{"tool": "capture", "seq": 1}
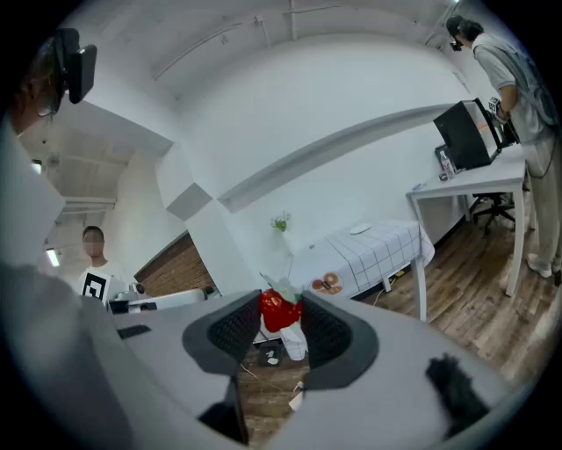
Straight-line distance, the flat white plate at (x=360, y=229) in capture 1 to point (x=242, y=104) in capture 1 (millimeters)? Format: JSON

{"value_mm": 1370}

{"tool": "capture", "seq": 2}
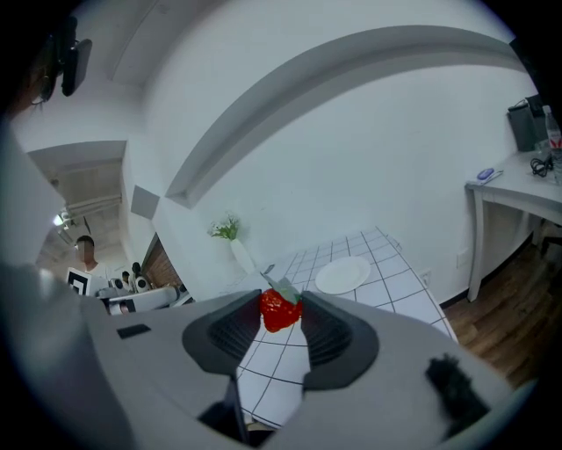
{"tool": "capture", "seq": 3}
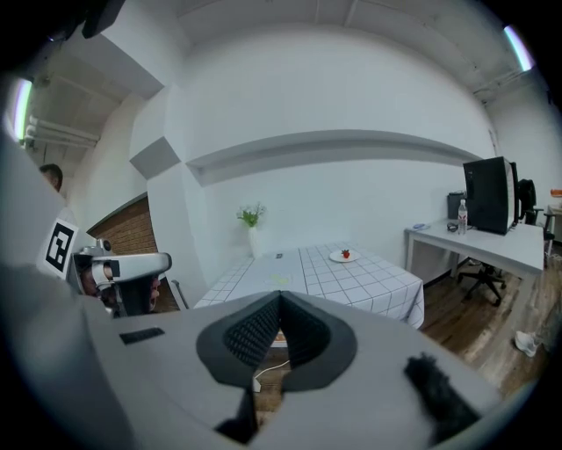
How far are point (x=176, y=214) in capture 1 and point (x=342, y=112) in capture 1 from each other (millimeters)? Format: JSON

{"value_mm": 1576}

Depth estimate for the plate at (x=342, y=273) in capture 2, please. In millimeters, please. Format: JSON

{"value_mm": 325}

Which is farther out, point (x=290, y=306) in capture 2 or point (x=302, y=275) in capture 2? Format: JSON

{"value": "point (x=302, y=275) in capture 2"}

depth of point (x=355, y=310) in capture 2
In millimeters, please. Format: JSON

{"value_mm": 67}

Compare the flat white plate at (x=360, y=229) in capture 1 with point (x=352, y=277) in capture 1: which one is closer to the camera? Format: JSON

{"value": "point (x=352, y=277) in capture 1"}

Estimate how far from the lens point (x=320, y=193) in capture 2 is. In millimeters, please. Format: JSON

{"value_mm": 541}

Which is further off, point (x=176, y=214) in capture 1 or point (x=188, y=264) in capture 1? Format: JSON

{"value": "point (x=188, y=264) in capture 1"}

